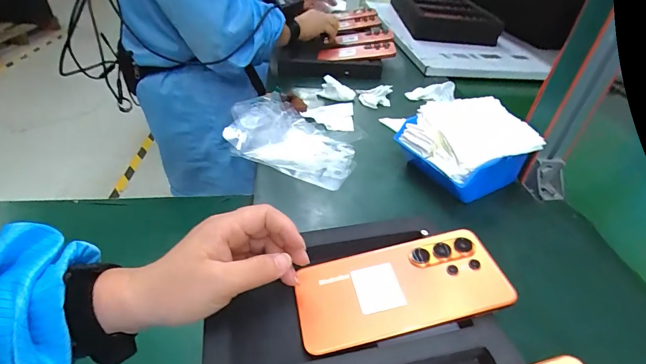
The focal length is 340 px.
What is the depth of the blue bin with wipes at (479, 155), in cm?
44.9
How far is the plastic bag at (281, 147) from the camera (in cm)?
48.8
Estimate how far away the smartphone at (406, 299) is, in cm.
28.4
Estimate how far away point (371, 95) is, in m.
0.62
